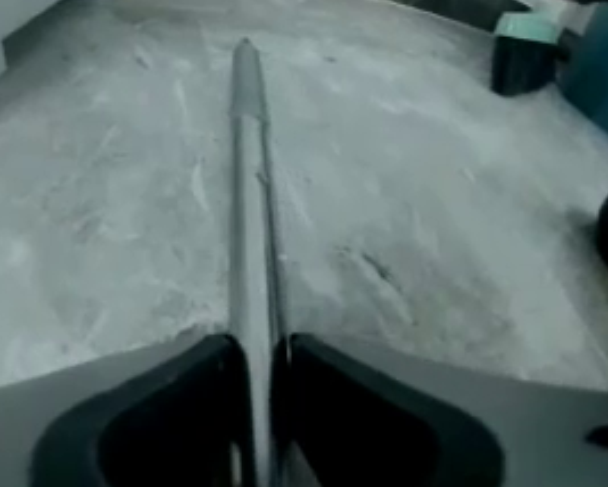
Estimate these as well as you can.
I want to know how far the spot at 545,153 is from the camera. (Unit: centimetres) 30.7 cm.
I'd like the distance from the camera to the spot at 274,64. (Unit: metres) 0.244 m.
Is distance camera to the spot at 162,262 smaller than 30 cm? Yes.
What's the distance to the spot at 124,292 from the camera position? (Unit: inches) 4.4 in.
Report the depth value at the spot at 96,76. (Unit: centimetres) 17.2 cm.
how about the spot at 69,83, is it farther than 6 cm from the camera Yes.
